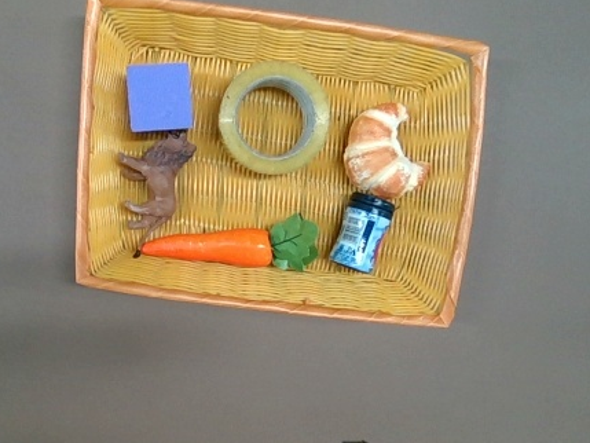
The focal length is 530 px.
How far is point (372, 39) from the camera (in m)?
0.513
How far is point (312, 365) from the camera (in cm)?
61.1
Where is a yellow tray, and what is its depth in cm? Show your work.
Position in the image: (366, 63)
Edges: (79, 137), (475, 186)
Size in the image = √((475 − 79)² + (186 − 137)²) = 399 px
Actual size ≈ 39.4 cm
Distance = focal length × actual size / size in the image = 530 × 39.4 / 399 = 52.3 cm
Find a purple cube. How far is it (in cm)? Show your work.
Position in the image: (158, 87)
Edges: (158, 63), (161, 129)
Size in the image = √((161 − 158)² + (129 − 63)²) = 66 px
Actual size ≈ 6.1 cm
Distance = focal length × actual size / size in the image = 530 × 6.1 / 66 = 49.0 cm
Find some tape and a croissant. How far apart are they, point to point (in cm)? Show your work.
Tape: pixel (290, 77), depth ≈ 52.2 cm
Croissant: pixel (381, 172), depth ≈ 54.4 cm
Gap across the image ≈ 13.1 cm
Depth gap = 54.4 − 52.2 = 2.2 cm
Total distance = √(gap across the image² + depth gap²) = √(13.1² + 2.2²) = 13.3 cm
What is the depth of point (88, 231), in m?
0.525
